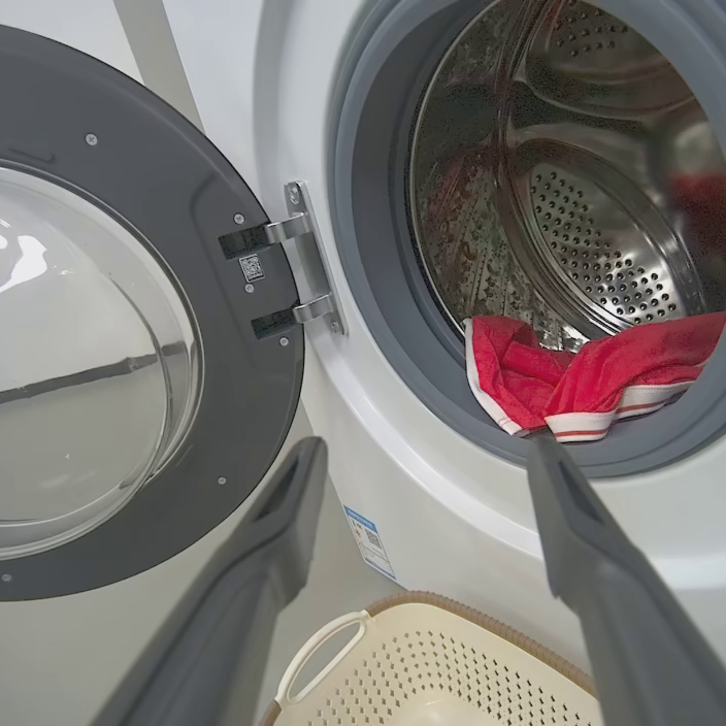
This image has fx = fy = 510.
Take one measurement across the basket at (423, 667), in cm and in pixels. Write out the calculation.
Real size ≈ 23.8 cm
Endpoints: (289, 667), (574, 667)
Size in the image = 574 - 289 = 285 px
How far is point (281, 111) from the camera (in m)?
0.394
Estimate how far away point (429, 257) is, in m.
0.486
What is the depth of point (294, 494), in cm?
8.4
